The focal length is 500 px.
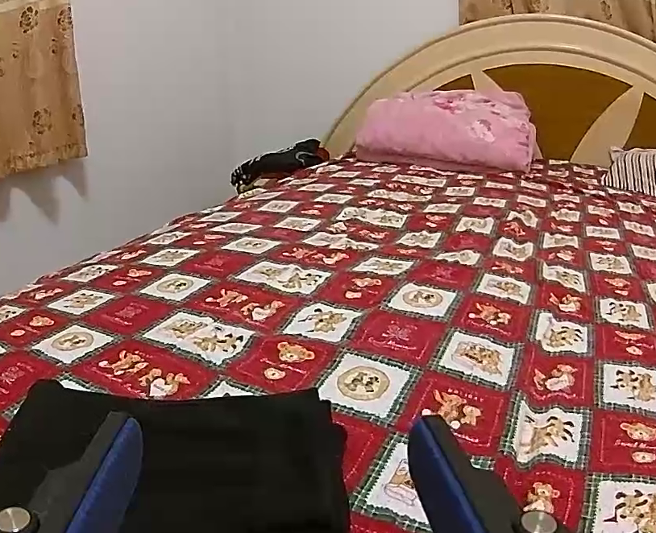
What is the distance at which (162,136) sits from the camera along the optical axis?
1924 mm

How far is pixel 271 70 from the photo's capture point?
2156 millimetres

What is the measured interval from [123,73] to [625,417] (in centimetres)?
187.7

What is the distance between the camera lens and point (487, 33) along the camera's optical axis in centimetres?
164.8

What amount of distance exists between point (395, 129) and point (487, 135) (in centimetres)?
30.0

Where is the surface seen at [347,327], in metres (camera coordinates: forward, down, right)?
(0.570, 0.070, 0.023)

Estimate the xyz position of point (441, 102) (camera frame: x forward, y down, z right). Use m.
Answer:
(1.565, -0.544, 0.385)

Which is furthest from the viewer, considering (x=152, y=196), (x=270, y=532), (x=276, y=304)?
(x=152, y=196)

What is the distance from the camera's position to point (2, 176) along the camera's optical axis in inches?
49.35

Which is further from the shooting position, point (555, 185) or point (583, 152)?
point (583, 152)

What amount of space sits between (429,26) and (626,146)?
0.878m

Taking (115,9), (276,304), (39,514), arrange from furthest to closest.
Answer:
(115,9), (276,304), (39,514)

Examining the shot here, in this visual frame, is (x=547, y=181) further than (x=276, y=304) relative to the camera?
Yes

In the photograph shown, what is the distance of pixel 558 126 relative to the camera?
5.347 feet

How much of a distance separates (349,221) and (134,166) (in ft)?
3.833

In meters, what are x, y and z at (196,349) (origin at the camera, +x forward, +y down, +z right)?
(0.536, 0.093, -0.147)

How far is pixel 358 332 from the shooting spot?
1.828 ft

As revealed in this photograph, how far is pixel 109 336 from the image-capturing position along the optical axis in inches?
22.16

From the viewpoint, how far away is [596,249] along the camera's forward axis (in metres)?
0.814

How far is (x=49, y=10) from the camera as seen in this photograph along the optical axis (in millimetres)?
1258

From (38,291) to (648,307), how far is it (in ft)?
3.065

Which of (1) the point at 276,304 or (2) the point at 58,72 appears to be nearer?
(1) the point at 276,304

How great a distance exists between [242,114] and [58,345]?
1.951 metres
